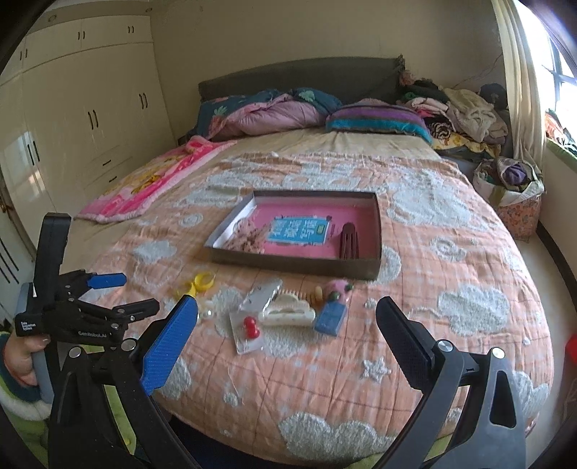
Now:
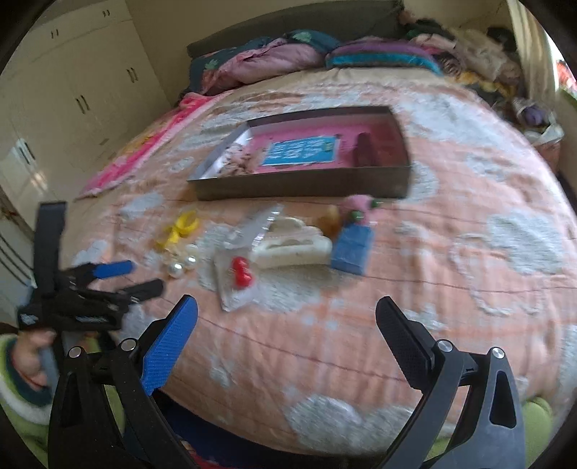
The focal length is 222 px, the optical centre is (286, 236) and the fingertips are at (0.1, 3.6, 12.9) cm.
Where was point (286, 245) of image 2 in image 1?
[285, 312]
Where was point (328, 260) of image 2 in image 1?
[314, 325]
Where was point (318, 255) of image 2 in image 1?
[307, 321]
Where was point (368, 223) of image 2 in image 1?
[344, 301]
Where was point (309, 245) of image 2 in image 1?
[301, 314]
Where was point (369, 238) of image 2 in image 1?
[343, 312]
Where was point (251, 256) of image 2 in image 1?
[259, 317]
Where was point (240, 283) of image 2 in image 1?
[250, 335]
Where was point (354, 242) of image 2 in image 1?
[332, 314]
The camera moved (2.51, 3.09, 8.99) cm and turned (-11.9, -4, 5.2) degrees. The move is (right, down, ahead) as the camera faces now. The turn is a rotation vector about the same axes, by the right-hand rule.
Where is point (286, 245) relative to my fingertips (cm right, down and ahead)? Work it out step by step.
In image 1: (285, 312)
Lens distortion: small
Corrected for the turn = (285, 312) rotated by (11.9, 4, -5.2) degrees = (305, 263)
Parallax in x = 305 - 286 = 19 px
Pixels from centre = 305 - 286 = 19 px
Depth = (focal length × move right - pixels from centre × move ahead) / parallax = (222 × 2.51 - 19 × 8.99) / 19 = (557.22 - 170.81) / 19 = 386.41 / 19 = 20.3 cm
Right of the camera = (x - centre x) × depth / focal length = (286 - 286) × 20.3 / 222 = 0.0 cm
Down from the camera = (y - centre y) × depth / focal length = (245 - 236) × 20.3 / 222 = 0.8 cm
From the fingertips = (right, down, depth) - fingertips = (0.0, 0.8, 20.3) - (0.1, 3.6, 12.9) = (-0.1, -2.8, 7.4) cm
Between the fingers? no
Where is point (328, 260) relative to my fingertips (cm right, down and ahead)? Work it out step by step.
In image 1: (314, 325)
Lens distortion: too large to triangulate
Estimated depth ≈ 19.0 cm
Right of the camera = (x - centre x) × depth / focal length = (328 - 286) × 19.0 / 222 = 3.6 cm
Down from the camera = (y - centre y) × depth / focal length = (260 - 236) × 19.0 / 222 = 2.1 cm
From the fingertips = (right, down, depth) - fingertips = (3.6, 2.1, 19.0) - (0.1, 3.6, 12.9) = (3.5, -1.5, 6.1) cm
Between the fingers? no
